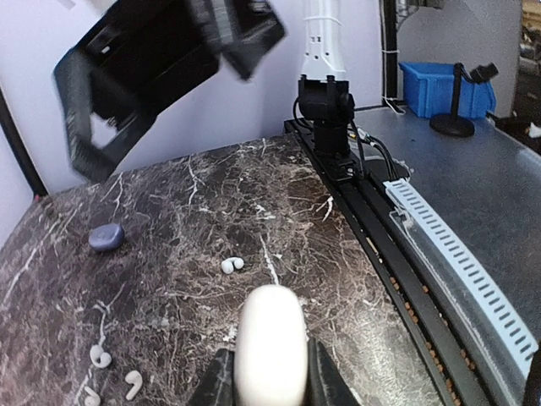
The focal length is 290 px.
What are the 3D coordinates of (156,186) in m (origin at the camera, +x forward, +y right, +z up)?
(0.543, -0.209, 0.035)

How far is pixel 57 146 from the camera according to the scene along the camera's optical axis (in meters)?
0.632

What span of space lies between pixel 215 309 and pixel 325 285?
122 mm

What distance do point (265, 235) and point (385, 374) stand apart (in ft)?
0.757

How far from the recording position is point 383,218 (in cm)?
37.3

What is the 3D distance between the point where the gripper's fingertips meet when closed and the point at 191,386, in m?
0.194

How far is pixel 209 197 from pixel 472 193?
431 mm

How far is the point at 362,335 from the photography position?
24.8 centimetres

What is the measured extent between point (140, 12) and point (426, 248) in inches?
14.13

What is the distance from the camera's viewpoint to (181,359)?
0.833 ft

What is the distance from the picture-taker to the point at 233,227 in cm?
40.7

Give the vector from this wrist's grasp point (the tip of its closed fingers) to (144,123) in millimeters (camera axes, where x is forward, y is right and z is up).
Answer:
(53, -67, 98)

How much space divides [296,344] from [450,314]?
0.253 meters

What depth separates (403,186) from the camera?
0.415 m

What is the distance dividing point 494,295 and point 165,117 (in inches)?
27.70

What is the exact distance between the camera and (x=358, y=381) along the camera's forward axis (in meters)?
0.212

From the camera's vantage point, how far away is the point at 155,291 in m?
0.331

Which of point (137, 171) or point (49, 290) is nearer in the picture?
point (49, 290)

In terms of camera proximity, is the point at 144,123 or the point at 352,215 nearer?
the point at 144,123

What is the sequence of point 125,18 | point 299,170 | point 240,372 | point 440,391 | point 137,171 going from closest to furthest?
point 240,372
point 125,18
point 440,391
point 299,170
point 137,171

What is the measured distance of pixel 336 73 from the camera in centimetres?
40.1

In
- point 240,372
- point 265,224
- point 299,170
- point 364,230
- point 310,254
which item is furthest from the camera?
point 299,170

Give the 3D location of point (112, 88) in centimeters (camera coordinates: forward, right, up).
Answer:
(12.7, -7.8, 5.9)

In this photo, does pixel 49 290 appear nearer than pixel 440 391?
No

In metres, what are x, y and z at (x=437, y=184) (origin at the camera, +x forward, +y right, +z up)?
(0.407, 0.278, 0.031)

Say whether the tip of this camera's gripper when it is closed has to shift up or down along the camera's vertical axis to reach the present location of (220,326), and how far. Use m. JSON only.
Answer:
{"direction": "down", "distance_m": 0.073}

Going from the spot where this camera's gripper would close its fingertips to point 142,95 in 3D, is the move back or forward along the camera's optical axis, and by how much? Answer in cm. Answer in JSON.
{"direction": "forward", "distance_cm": 5.6}
